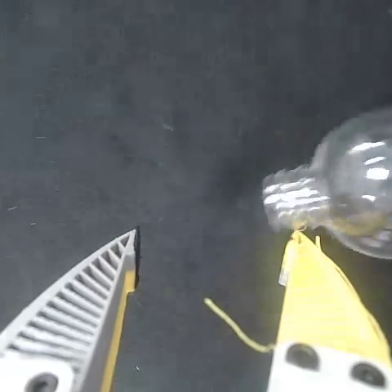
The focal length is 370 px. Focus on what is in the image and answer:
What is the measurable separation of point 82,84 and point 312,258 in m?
0.126

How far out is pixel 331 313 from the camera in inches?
3.68

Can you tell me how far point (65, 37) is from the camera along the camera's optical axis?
16.8cm

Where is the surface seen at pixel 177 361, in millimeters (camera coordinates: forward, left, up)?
(184, 9, -81)

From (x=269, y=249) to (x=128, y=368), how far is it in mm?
105

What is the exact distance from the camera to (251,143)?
0.147m

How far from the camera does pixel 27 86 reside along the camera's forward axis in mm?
183

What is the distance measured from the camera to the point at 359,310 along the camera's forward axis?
0.093m

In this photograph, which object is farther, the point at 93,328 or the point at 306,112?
the point at 306,112

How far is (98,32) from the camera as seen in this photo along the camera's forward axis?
161mm

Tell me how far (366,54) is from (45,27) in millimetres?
138

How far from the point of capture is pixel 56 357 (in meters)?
0.079

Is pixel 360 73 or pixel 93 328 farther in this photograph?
pixel 360 73

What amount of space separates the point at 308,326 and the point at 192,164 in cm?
8.6

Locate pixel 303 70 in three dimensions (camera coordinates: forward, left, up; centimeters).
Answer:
(13.4, -3.8, 4.5)

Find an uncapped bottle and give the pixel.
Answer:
[386, 188]

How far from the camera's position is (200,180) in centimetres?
15.9

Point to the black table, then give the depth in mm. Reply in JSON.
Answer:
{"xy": [50, 98], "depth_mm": 178}

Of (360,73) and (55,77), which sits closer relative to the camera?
(360,73)
